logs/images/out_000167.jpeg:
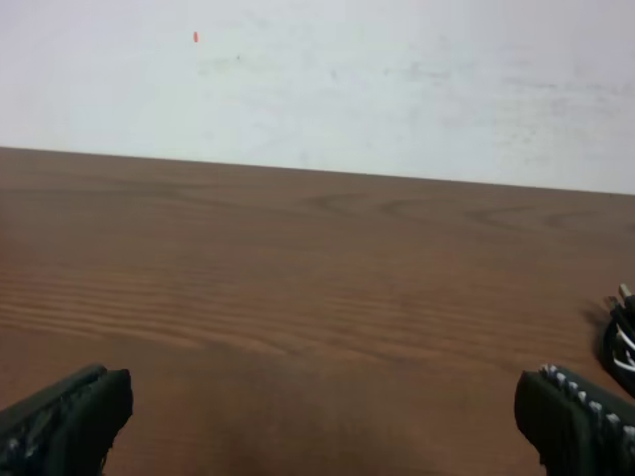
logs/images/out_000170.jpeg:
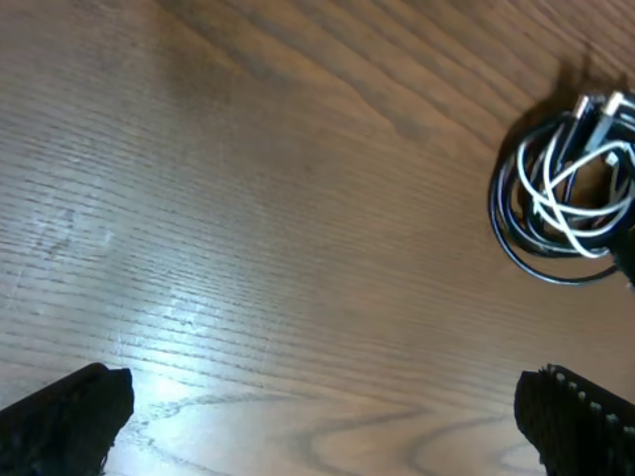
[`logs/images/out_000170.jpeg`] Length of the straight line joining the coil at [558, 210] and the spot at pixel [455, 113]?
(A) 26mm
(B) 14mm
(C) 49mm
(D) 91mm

(D)

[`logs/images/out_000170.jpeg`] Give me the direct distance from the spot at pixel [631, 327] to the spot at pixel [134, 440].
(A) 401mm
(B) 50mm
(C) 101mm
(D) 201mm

(A)

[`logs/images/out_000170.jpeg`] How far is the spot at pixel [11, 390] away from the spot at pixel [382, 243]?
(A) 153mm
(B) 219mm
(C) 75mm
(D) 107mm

(B)

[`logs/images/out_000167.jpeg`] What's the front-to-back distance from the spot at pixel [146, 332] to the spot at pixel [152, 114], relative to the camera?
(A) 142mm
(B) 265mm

(B)

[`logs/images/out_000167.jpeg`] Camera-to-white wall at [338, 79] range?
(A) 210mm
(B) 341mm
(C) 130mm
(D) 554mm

(D)

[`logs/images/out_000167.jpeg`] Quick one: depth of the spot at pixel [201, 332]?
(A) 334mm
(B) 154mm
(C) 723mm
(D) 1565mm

(A)

